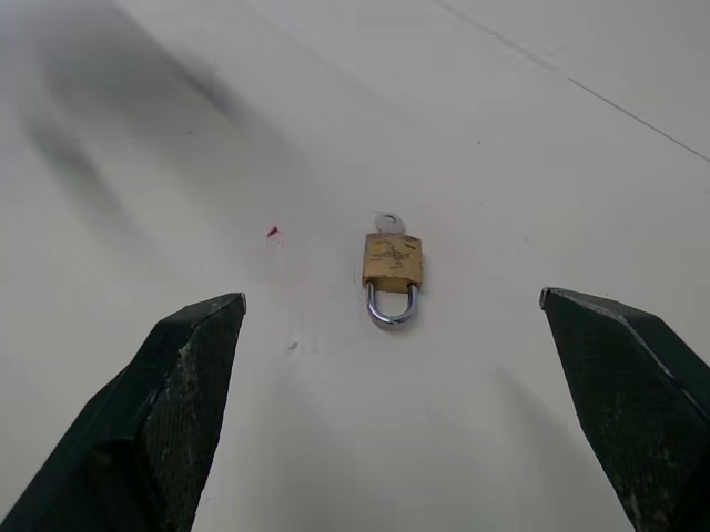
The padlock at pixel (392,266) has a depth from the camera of 17 cm.
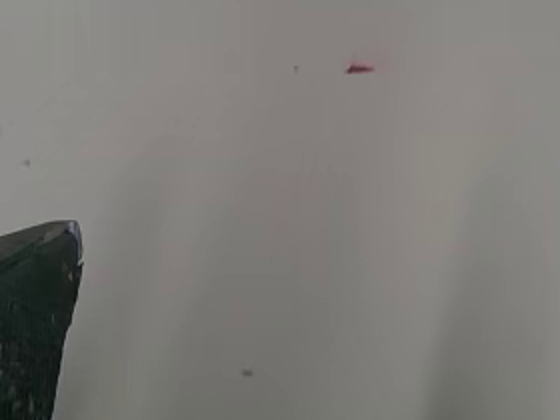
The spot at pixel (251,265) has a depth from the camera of 17 cm.
